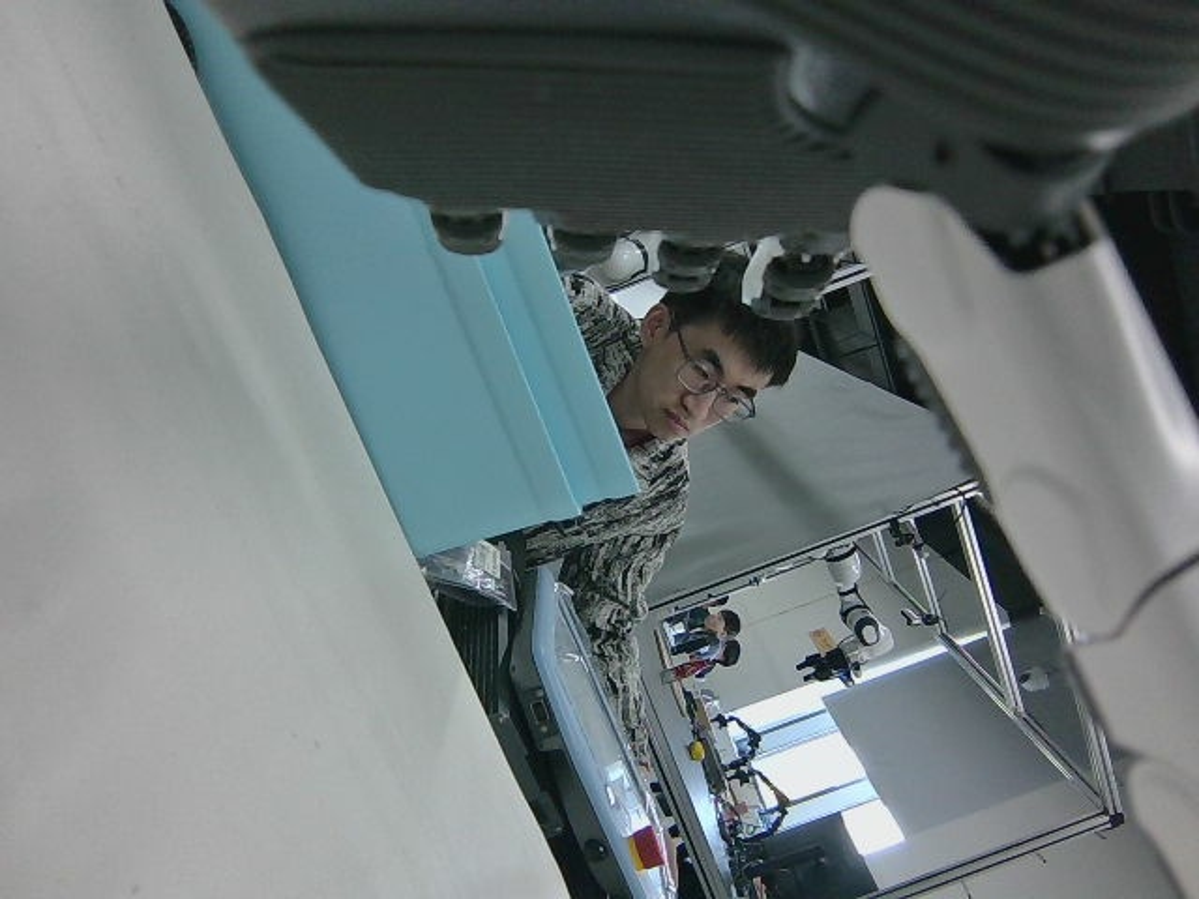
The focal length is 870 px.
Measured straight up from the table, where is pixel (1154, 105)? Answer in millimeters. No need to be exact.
Approx. 172 millimeters.
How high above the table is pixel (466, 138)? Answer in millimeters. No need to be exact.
Approx. 124 millimeters.
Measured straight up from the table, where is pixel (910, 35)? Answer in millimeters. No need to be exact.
Approx. 156 millimeters.
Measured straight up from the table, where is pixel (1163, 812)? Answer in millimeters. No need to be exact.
Approx. 164 millimeters.
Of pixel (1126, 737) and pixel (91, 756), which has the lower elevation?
Pixel (91, 756).
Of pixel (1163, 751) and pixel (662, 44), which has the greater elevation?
Pixel (1163, 751).
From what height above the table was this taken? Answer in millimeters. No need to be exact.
Approx. 130 millimeters.
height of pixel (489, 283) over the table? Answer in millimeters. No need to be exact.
Approx. 86 millimeters.
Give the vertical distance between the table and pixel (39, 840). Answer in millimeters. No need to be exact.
Approx. 0 millimeters.
